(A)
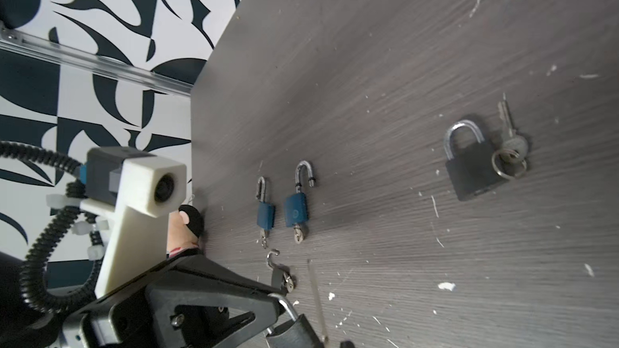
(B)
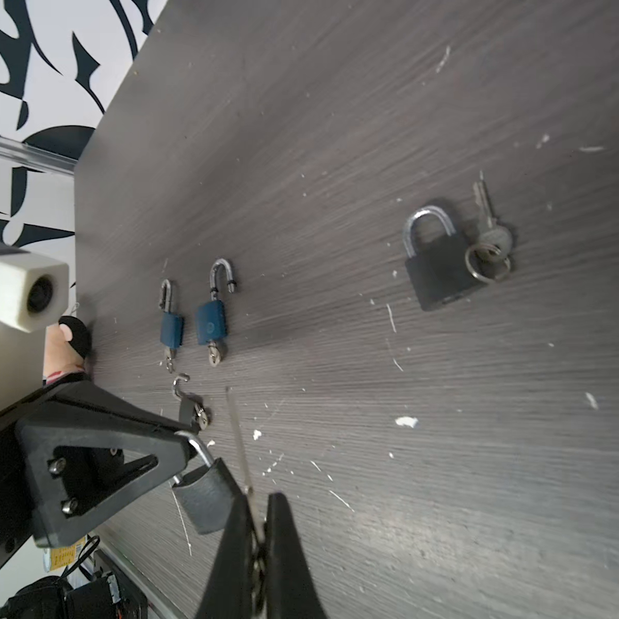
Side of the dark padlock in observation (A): right.
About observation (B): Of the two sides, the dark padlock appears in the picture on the right.
